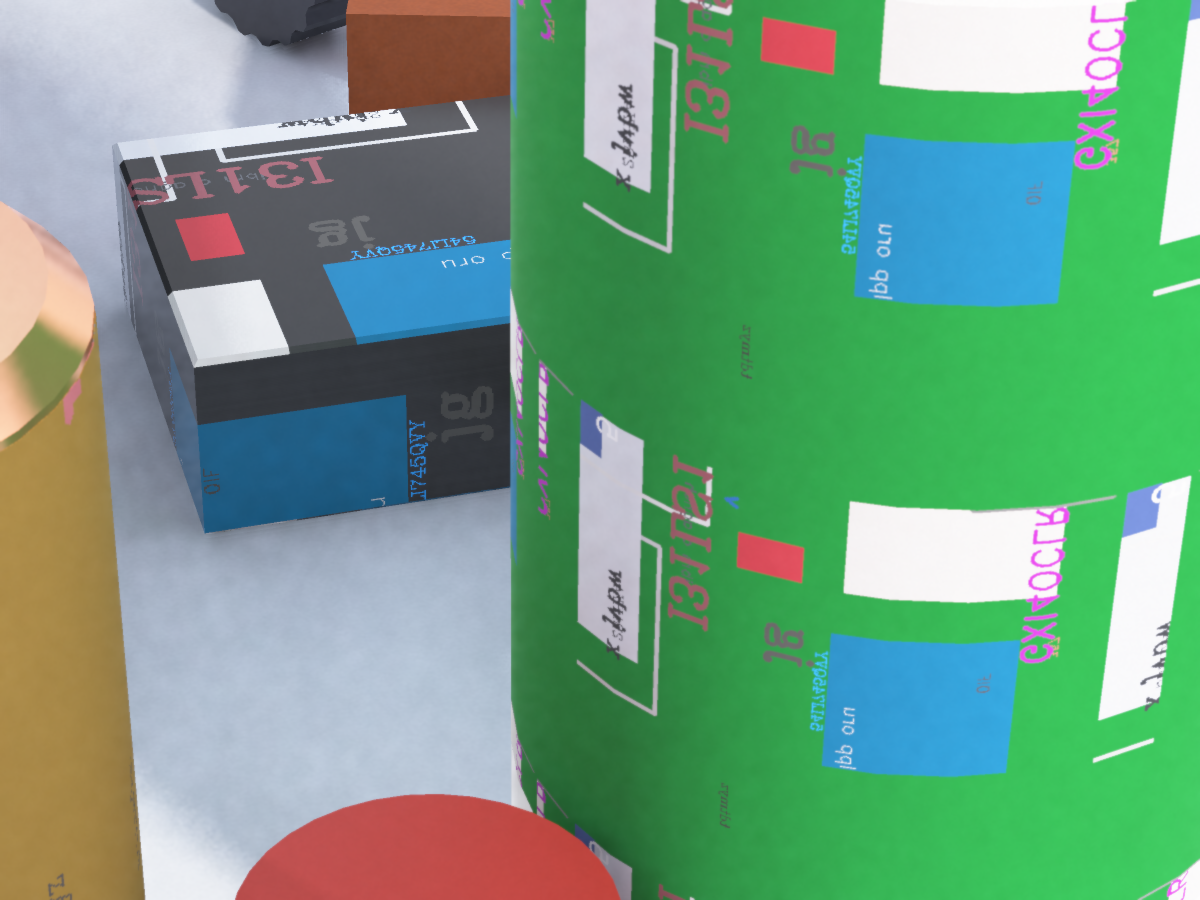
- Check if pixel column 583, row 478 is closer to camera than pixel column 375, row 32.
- yep
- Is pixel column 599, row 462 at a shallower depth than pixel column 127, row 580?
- yep
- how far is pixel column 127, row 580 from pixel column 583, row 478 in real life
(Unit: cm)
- 15.9 cm
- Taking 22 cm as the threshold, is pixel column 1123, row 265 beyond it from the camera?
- yep
